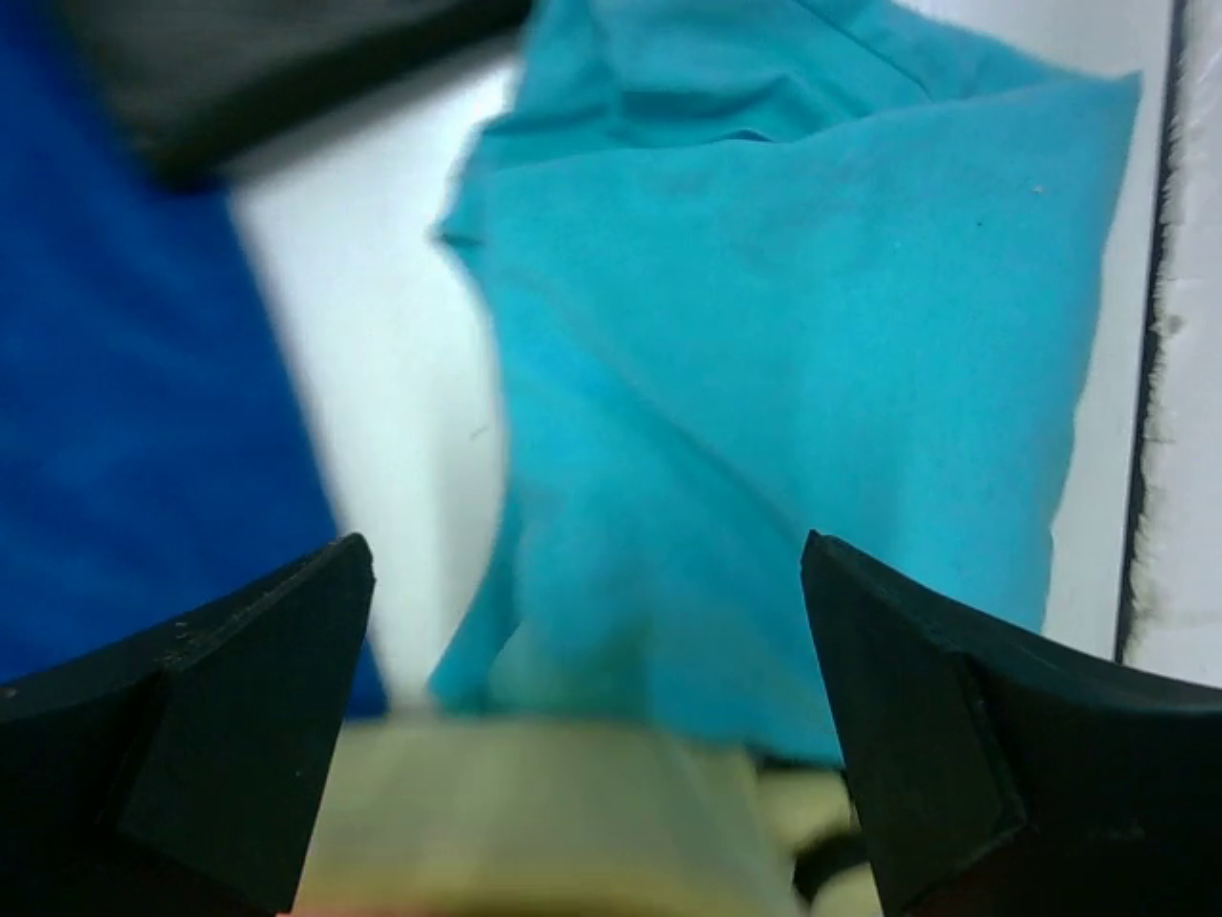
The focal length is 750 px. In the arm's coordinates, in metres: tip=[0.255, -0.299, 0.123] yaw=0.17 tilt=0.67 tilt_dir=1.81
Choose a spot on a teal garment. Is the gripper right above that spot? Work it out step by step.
Teal garment: pixel (802, 344)
Spot straight below the gripper: (610, 463)
Gap right in the picture ~ 0.057 m
Gap up in the picture ~ 0.037 m
Picture right, in the arm's axes = (cos(yaw), sin(yaw)) = (cos(0.17), sin(0.17)) = (0.986, 0.169)
Picture up, in the arm's axes = (-sin(yaw), cos(yaw)) = (-0.169, 0.986)
Move = gap right * picture right + gap up * picture up = 0.057 * (0.986, 0.169) + 0.037 * (-0.169, 0.986) = (0.050, 0.046) m
Goal = tip + move = (0.255, -0.299) + (0.050, 0.046) = (0.305, -0.253) m
Distance to move = sqrt(0.050**2 + 0.046**2) = 0.068 m
Lined up (within 0.02 m)? 0.068 >= 0.02, so no
